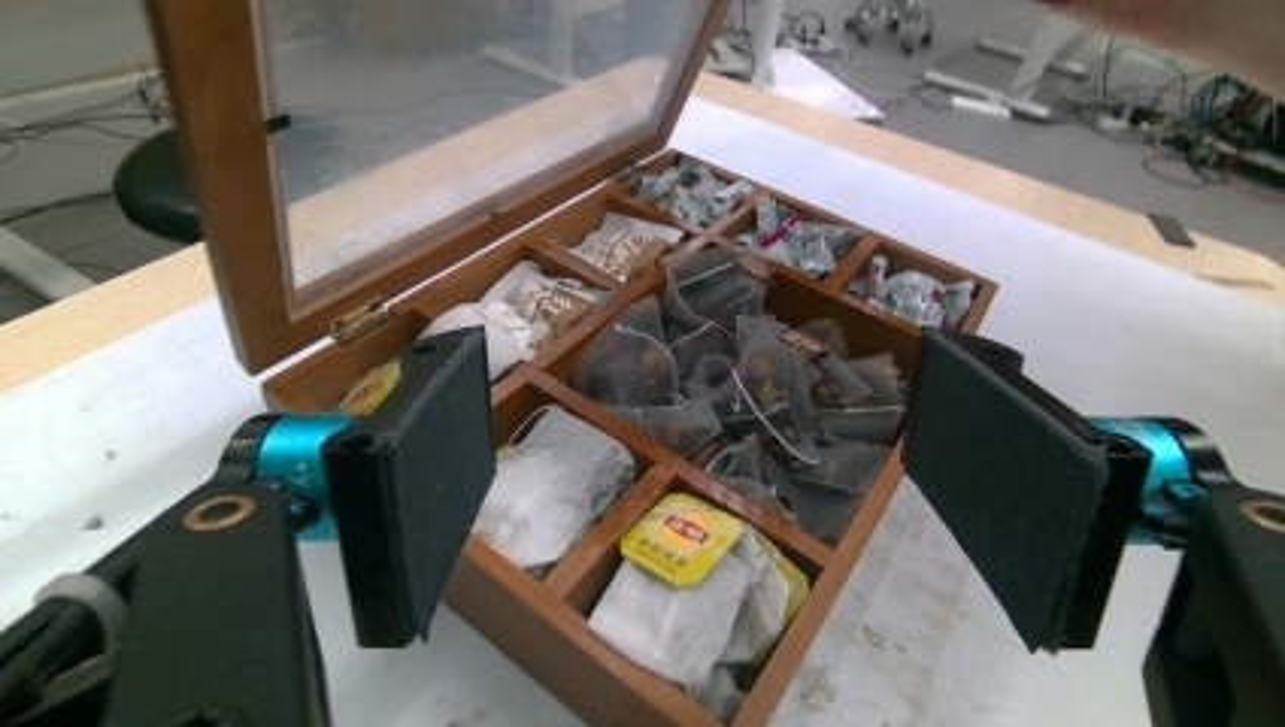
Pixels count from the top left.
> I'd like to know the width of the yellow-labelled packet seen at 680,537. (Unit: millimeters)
Around 26 mm across.
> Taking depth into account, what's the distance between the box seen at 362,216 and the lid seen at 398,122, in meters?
approx 0.035 m
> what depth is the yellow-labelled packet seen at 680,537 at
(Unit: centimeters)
I'd estimate 19.6 cm.
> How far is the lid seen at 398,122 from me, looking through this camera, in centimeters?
It's 20.3 cm away.
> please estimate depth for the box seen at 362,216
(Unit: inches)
Maybe 8.6 in.
